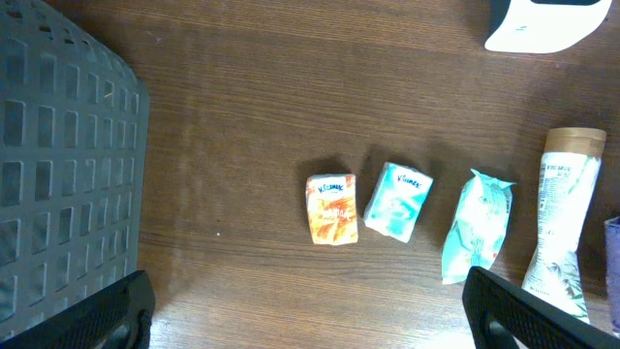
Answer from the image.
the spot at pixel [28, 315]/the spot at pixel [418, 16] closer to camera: The spot at pixel [28, 315]
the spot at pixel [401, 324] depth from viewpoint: 37.7 centimeters
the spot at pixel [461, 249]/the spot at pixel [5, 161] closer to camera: The spot at pixel [5, 161]
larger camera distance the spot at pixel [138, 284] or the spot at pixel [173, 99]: The spot at pixel [173, 99]
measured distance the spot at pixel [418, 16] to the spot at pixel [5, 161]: 39.0 centimeters
